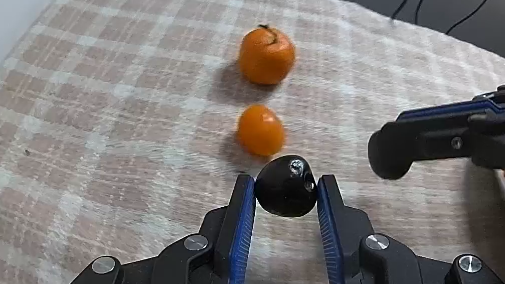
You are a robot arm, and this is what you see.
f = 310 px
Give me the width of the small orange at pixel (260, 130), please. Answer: 2.8cm.
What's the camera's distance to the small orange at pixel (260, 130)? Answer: 15.9cm.
